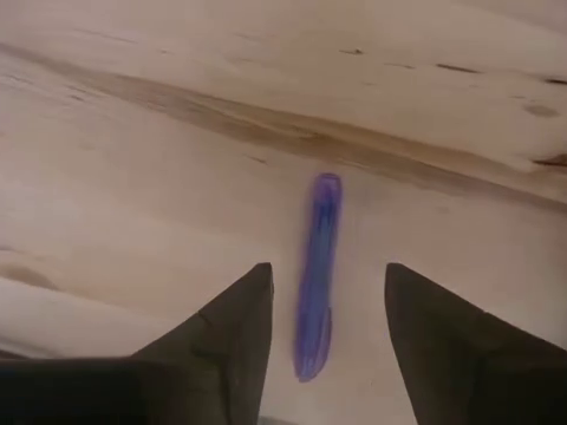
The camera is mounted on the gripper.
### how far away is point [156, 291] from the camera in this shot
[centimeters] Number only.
15.5

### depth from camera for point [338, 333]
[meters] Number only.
0.156

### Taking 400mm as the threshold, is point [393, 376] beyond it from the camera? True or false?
False

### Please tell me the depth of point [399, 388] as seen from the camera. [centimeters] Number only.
16.7

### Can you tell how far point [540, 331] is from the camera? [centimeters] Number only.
14.7

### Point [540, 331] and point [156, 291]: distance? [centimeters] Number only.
15.4

